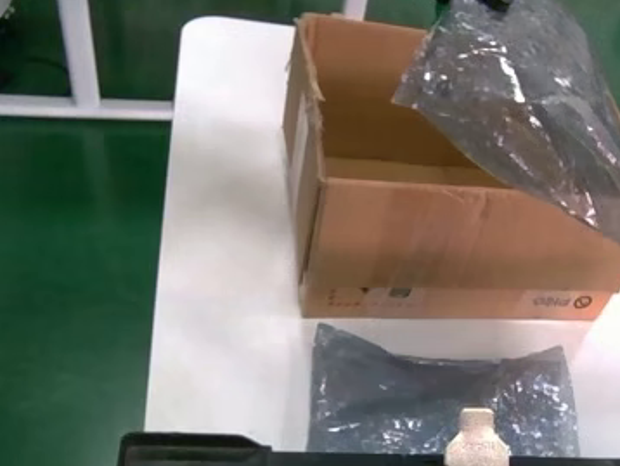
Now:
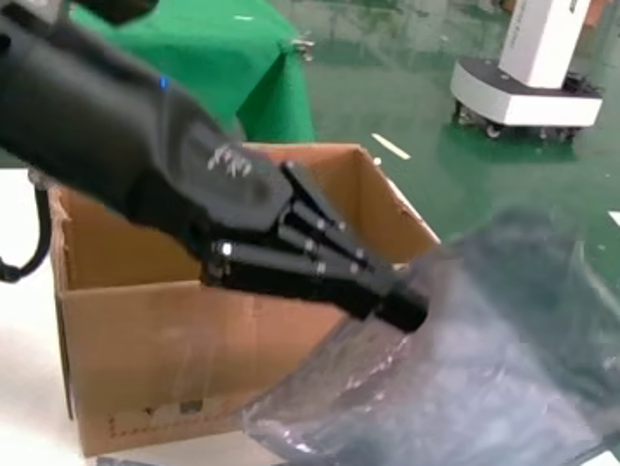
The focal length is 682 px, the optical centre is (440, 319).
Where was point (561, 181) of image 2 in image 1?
out of view
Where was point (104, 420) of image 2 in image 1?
[327, 290]
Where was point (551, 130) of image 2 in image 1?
out of view
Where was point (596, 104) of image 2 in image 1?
out of view
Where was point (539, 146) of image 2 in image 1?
out of view
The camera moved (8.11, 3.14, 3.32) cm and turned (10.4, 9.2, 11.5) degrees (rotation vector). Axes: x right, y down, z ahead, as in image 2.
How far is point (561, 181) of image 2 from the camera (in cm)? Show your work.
Same point in image 1: out of view, so can't triangulate
Estimated depth ≈ 315.9 cm
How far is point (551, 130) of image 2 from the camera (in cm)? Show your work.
Same point in image 1: out of view, so can't triangulate
Estimated depth ≈ 357.2 cm
